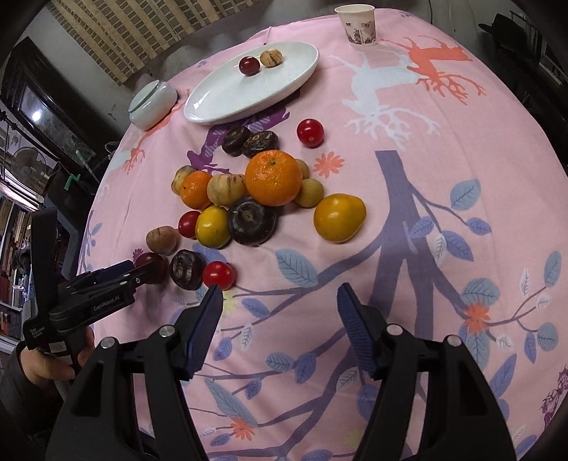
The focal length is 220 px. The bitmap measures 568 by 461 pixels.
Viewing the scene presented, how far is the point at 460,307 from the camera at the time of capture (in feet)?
0.40

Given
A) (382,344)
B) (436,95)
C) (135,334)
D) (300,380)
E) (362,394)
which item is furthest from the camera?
(135,334)

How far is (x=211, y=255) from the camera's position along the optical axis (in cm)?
22.4

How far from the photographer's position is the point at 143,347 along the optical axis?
0.06 m

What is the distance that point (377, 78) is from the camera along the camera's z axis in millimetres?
233

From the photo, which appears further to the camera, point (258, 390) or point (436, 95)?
point (436, 95)

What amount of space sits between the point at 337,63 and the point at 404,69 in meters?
0.11

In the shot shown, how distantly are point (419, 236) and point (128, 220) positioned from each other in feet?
1.37

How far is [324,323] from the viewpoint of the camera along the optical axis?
16.1 centimetres

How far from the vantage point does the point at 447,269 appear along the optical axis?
139 millimetres

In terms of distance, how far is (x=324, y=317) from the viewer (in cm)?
16.3

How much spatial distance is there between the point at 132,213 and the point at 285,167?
308mm

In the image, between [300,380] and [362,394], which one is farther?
[300,380]

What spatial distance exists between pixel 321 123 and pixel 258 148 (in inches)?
3.28

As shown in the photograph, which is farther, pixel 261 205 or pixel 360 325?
pixel 261 205

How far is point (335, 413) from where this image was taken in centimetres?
12.8

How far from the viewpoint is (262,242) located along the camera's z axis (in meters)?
0.20

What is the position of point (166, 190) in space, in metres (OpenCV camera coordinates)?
(-0.180, -0.062, 0.298)

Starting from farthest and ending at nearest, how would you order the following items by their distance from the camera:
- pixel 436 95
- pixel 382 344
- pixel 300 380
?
1. pixel 436 95
2. pixel 300 380
3. pixel 382 344

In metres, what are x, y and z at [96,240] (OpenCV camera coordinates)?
(-0.393, 0.019, 0.334)

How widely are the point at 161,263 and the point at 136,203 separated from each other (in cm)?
17.2

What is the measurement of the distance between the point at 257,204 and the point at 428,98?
0.25 metres

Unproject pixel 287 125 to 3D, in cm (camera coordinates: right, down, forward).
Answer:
(0.5, -13.4, 25.5)
